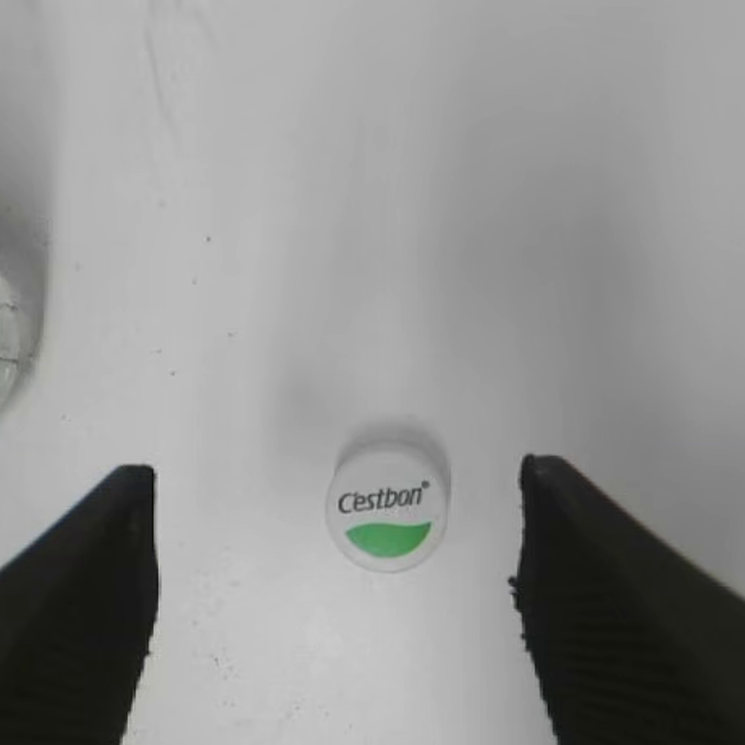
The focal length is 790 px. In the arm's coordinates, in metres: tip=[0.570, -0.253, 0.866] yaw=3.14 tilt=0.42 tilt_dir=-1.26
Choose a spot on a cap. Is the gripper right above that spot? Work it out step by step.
Cap: at (387, 522)
Going straight down, the gripper lands at: (375, 449)
Error right in the picture ≈ 0.004 m
Error up in the picture ≈ -0.017 m
Picture right, in the arm's axes = (cos(yaw), sin(yaw)) = (cos(3.14), sin(3.14)) = (-1.000, 0.002)
Picture up, in the arm's axes = (-sin(yaw), cos(yaw)) = (-0.002, -1.000)
Move = error right × picture right + error up × picture up = 0.004 × (-1.000, 0.002) + (-0.017) × (-0.002, -1.000) = (-0.004, 0.017) m
Target = tip + move = (0.570, -0.253) + (-0.004, 0.017) = (0.566, -0.236) m
Length of the move = √((-0.004)² + 0.017²) = 0.017 m
Lined up (within 0.02 m)? 0.017 < 0.02, so yes
